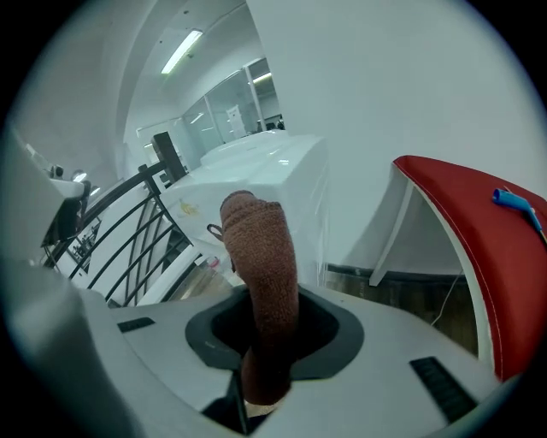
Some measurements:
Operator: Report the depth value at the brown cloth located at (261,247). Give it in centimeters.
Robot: 7.4 centimeters
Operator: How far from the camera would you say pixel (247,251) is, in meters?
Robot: 0.073 meters
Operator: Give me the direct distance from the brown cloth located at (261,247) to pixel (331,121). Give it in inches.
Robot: 18.3 inches
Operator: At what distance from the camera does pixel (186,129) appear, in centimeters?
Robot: 283.2 centimeters
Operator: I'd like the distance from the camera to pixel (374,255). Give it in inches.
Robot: 22.6 inches
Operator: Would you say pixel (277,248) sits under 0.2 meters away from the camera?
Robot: yes
